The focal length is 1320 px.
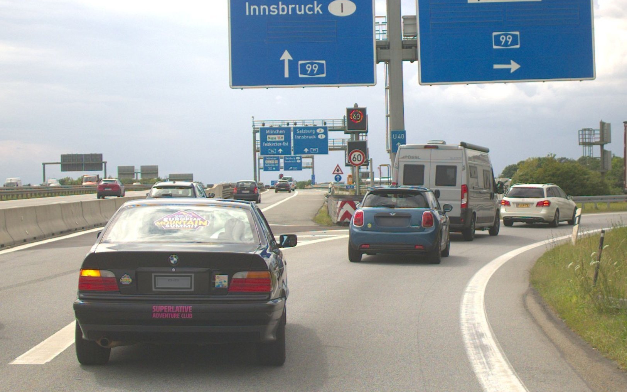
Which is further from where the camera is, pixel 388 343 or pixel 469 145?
pixel 469 145

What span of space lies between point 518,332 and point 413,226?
35.8 feet

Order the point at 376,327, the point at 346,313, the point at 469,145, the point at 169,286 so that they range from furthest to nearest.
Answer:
the point at 469,145 → the point at 346,313 → the point at 376,327 → the point at 169,286

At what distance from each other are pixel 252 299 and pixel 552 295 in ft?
28.6

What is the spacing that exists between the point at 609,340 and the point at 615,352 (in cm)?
57

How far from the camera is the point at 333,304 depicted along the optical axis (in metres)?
16.0

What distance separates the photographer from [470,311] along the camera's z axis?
15.5 metres

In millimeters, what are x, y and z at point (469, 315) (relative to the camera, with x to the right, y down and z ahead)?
(1739, 1327, 14785)

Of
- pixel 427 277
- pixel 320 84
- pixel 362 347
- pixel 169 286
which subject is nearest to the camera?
pixel 169 286

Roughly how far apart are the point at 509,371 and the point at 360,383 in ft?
4.67

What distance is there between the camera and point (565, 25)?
171 feet

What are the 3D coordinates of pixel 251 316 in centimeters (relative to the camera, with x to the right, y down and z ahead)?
(-45, 87, 964)

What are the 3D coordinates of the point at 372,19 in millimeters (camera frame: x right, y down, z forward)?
(2322, -6882, 51894)

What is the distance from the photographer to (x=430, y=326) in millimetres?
13756

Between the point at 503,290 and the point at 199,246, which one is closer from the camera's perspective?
the point at 199,246

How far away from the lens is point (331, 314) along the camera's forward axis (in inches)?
585

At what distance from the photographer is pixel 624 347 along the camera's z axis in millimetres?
11552

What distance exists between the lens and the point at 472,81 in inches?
2047

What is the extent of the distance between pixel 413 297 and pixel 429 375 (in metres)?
6.97

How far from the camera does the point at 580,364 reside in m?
11.0

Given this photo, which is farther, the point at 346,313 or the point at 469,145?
the point at 469,145

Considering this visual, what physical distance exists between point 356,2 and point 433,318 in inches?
1511

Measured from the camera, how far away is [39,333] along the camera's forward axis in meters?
13.1
